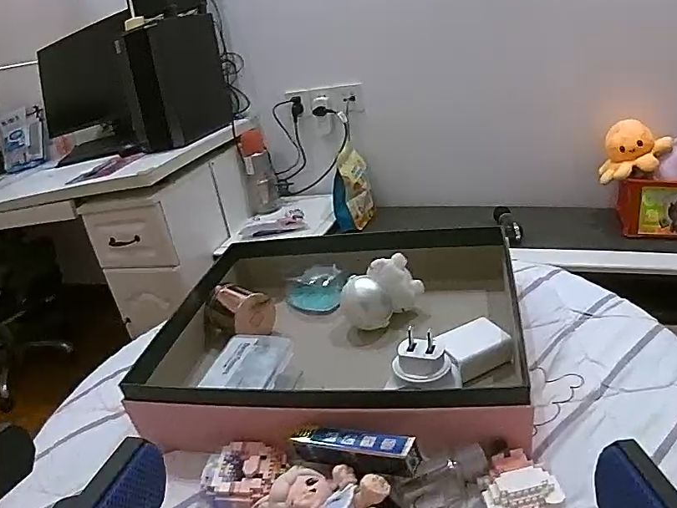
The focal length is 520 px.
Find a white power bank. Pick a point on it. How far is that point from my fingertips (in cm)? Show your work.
Where the fingertips would meet: at (381, 441), depth ≈ 12.9 cm
White power bank: at (481, 346), depth ≈ 37.1 cm
Ahead = object depth - fingertip depth = 37.1 - 12.9 = 24.2 cm
Right of the fingertips ≈ 7.5 cm
Down from the fingertips ≈ -0.3 cm
Distance = √(ahead² + right² + down²) = √(24.2² + 7.5² + (-0.3)²) = 25.3 cm
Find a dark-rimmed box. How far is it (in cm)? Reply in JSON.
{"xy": [462, 266], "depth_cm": 49.3}
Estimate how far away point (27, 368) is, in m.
1.772
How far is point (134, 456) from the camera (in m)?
0.095
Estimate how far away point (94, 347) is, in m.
1.841
